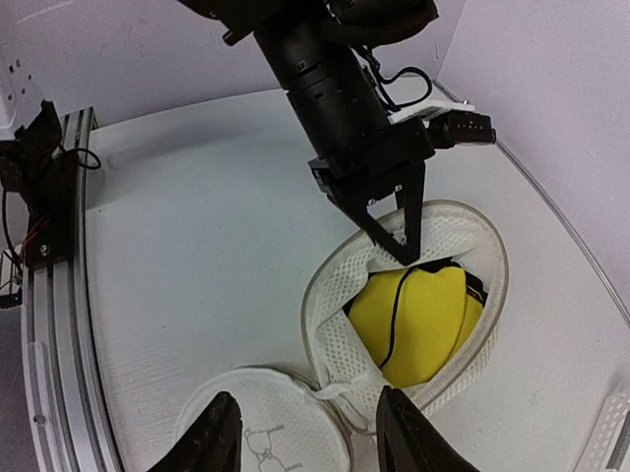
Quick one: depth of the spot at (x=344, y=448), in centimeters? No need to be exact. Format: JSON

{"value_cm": 25}

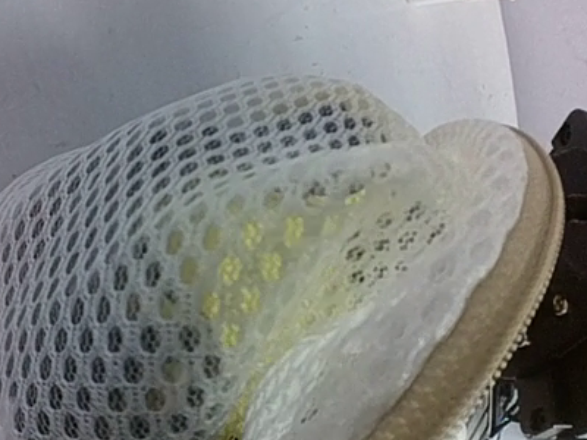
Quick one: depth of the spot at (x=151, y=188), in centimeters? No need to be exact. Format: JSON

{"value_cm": 9}

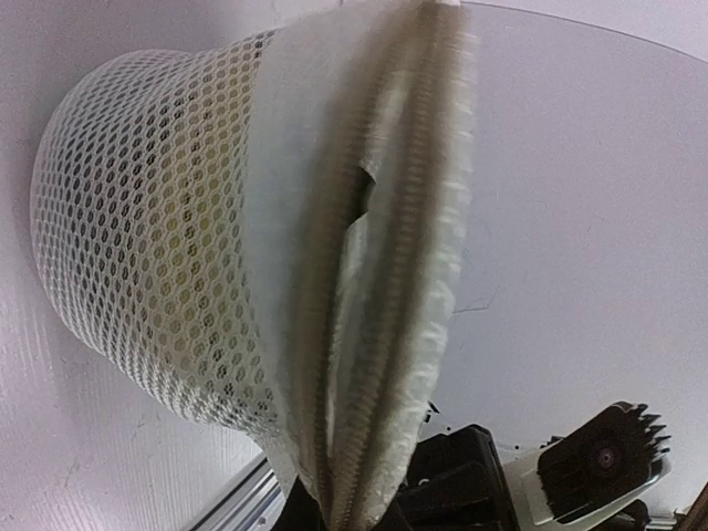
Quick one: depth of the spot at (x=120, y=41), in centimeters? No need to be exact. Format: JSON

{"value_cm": 13}

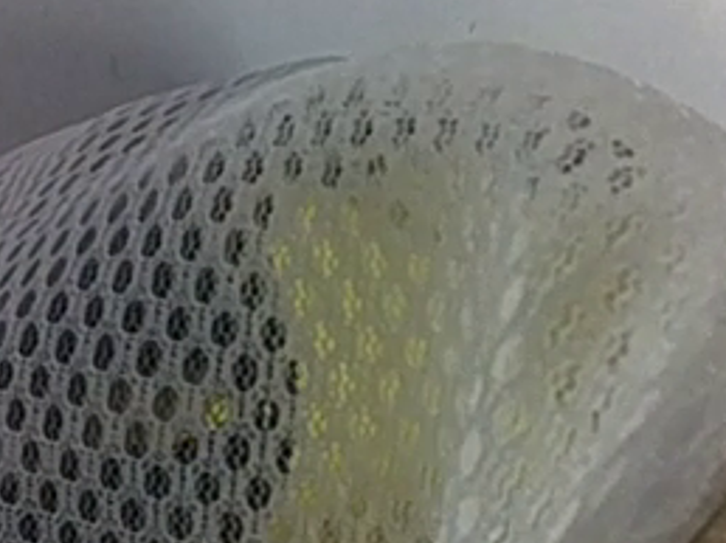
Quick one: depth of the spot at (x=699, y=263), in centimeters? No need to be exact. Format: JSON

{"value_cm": 9}

